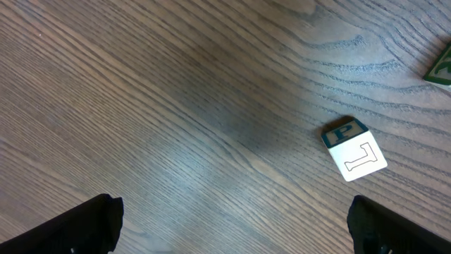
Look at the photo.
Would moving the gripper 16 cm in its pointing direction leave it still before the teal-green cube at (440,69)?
No

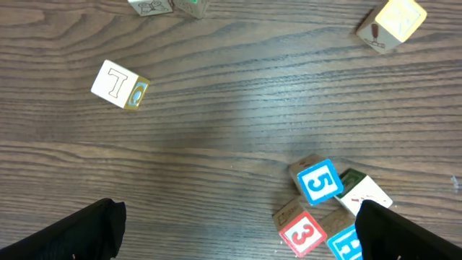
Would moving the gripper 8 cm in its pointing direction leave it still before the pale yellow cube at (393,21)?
Yes

